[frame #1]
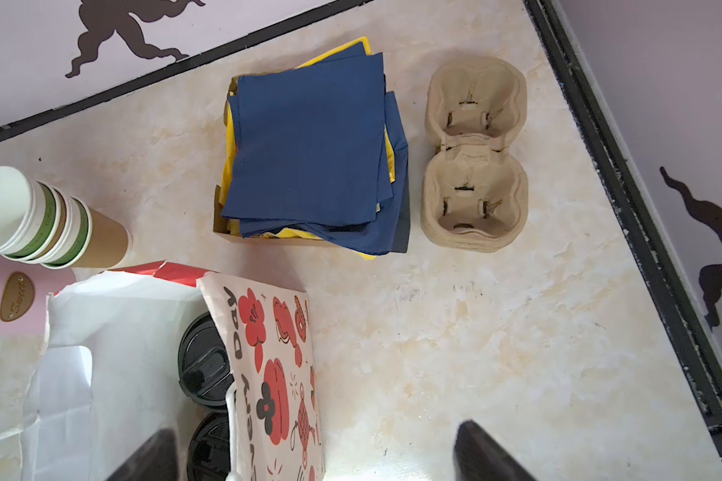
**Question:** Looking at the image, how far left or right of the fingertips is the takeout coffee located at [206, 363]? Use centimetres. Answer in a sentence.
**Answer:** The left-right offset of the takeout coffee located at [206, 363] with respect to the end effector is 9.8 cm left.

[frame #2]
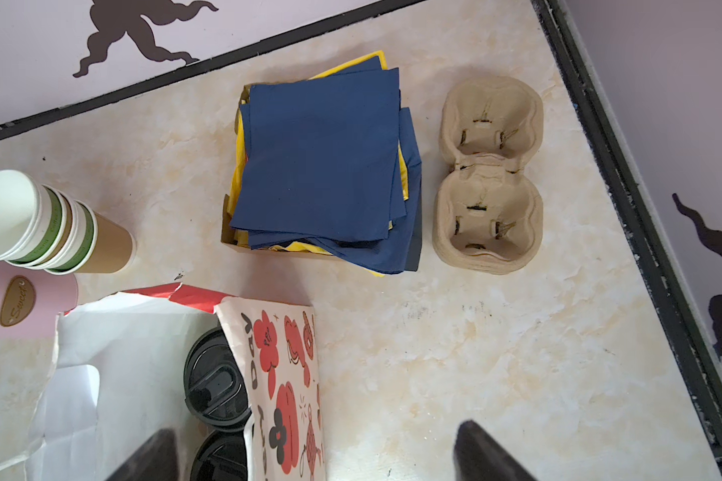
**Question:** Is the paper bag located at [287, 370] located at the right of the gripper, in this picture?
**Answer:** No

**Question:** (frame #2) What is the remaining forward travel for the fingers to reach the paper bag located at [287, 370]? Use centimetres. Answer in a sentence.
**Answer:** The fingertips would draw even with the paper bag located at [287, 370] after a forward move of 13.6 cm.

